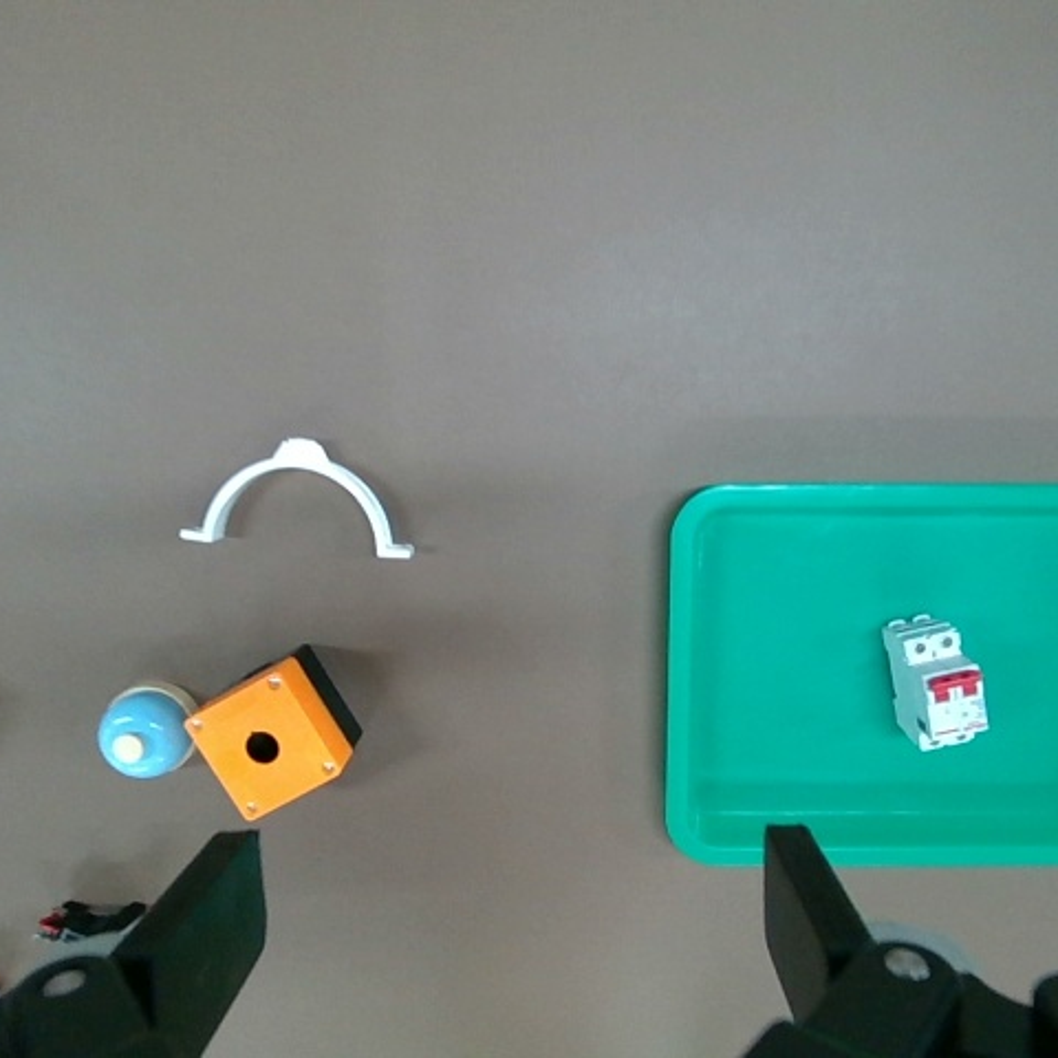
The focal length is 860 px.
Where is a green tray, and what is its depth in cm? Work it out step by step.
Pixel: (1056, 578)
Edges: (925, 486), (925, 862)
Size in the image = 862 − 486 = 376 px
Actual size ≈ 26.4 cm
Depth = focal length × actual size ÷ size in the image = 860 × 26.4 ÷ 376 = 60.4 cm
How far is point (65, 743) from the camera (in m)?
0.604
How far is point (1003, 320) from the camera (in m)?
0.547
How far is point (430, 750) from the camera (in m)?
0.602
